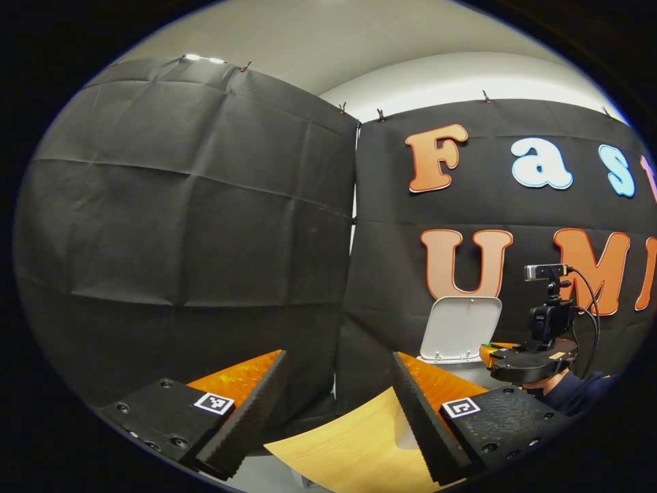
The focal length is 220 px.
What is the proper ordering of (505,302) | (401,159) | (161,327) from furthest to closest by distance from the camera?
(401,159) → (505,302) → (161,327)

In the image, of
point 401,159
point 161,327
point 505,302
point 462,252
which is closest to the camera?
point 161,327

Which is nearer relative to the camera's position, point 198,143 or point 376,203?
point 198,143

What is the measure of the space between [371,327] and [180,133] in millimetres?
1081

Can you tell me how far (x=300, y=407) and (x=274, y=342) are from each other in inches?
18.54

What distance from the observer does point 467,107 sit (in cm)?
66.4

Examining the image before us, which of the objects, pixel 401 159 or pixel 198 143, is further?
pixel 401 159

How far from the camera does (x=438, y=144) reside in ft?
2.571

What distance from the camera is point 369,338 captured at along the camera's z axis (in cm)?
87.1

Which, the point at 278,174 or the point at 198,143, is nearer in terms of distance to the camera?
the point at 198,143

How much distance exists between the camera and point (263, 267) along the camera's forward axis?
2.167ft

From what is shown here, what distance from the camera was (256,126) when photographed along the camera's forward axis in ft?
2.093

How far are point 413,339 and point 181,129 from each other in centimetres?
117.9

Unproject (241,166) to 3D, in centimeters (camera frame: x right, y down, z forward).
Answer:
(-27.4, -28.5, 61.2)

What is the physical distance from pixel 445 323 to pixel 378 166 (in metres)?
0.841

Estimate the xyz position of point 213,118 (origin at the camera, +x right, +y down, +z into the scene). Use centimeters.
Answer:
(-37.7, -47.3, 52.3)

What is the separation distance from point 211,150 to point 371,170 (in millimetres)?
729

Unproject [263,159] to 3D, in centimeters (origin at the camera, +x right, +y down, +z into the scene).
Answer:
(-22.1, -33.3, 66.8)

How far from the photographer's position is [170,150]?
17.45 inches

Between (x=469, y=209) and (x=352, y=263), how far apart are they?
1.825 feet

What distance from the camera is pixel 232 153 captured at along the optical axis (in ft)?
1.919

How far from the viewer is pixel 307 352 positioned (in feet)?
2.559

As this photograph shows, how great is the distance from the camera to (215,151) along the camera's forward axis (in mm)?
545
